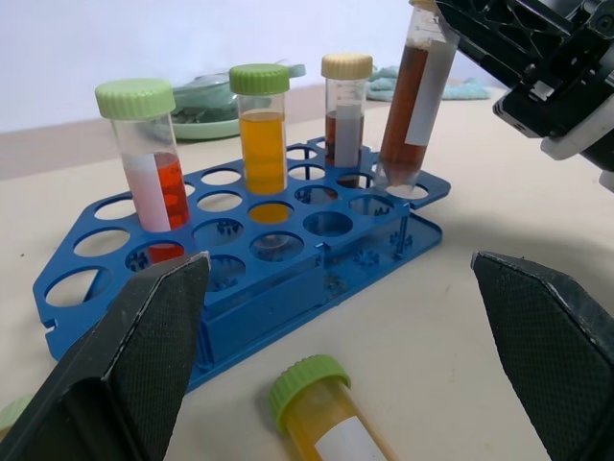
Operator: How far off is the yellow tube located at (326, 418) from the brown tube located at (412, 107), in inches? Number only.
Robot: 6.5
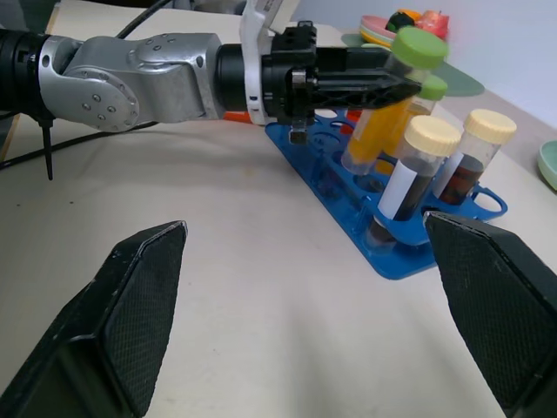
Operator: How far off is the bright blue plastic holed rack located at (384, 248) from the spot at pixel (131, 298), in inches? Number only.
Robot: 9.6
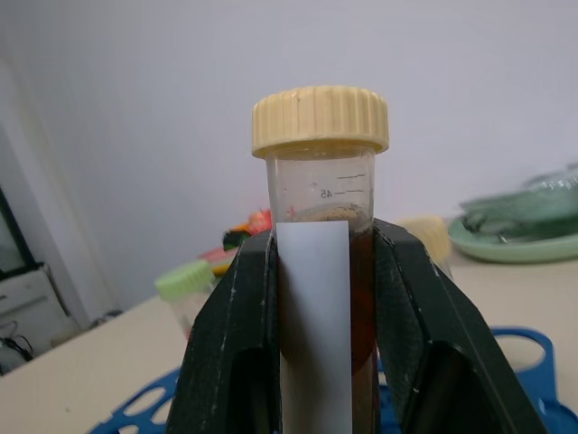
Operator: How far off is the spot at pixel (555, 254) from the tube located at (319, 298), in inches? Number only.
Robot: 13.1
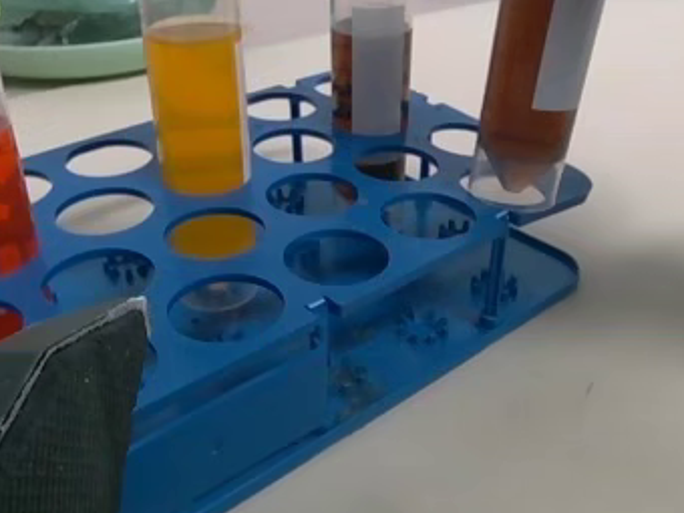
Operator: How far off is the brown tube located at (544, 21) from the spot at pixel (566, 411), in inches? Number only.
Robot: 4.2
